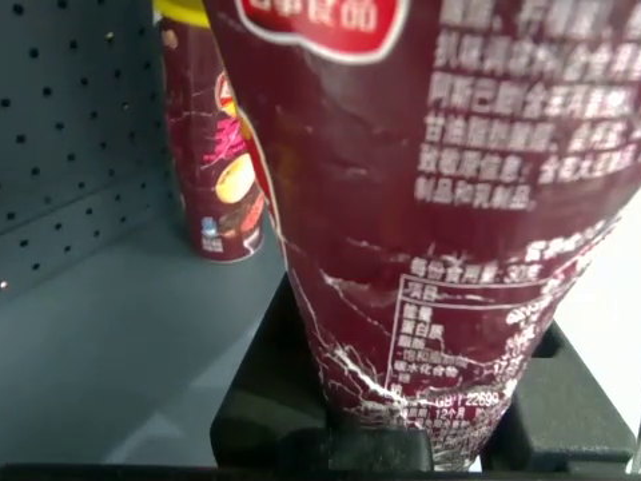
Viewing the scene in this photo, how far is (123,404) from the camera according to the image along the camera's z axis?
0.959 ft

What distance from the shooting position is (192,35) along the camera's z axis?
0.263 meters

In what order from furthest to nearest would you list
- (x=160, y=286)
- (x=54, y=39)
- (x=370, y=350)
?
(x=160, y=286) > (x=54, y=39) > (x=370, y=350)

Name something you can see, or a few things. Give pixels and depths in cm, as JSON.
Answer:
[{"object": "held can", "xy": [469, 201], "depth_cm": 4.2}]

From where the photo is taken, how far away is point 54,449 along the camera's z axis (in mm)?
269

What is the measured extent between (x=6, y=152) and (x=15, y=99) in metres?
0.035

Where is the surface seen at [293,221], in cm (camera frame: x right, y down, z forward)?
(-0.3, -0.2, 5.4)

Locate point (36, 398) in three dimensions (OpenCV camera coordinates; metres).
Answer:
(-0.177, 0.100, 0.291)

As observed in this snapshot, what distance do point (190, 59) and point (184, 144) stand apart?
0.062m

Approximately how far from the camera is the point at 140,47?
1.086 feet

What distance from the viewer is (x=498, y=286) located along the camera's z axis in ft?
0.160

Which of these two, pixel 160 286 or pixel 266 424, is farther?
pixel 160 286

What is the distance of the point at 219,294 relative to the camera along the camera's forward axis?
0.369 m

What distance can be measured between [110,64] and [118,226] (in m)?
0.133

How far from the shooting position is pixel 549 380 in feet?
0.245

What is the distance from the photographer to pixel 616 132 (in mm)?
37

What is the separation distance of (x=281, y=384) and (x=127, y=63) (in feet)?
1.050

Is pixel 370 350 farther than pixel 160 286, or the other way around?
pixel 160 286
